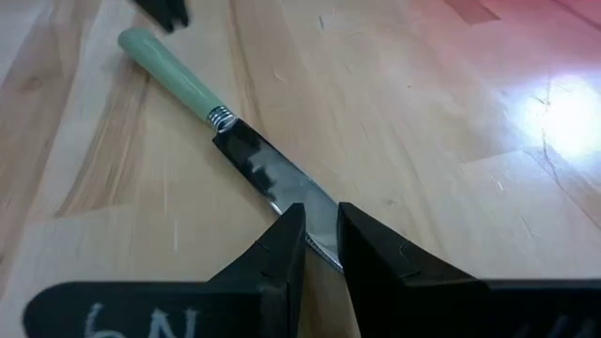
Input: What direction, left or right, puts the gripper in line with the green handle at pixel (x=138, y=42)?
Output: left
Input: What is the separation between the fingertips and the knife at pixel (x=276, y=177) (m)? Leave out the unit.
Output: 0.025
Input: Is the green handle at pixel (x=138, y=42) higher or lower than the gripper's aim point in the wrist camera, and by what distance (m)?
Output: up by 0.061
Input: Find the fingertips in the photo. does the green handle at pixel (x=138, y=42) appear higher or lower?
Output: Higher.
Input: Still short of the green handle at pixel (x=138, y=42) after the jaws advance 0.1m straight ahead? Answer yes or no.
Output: No.
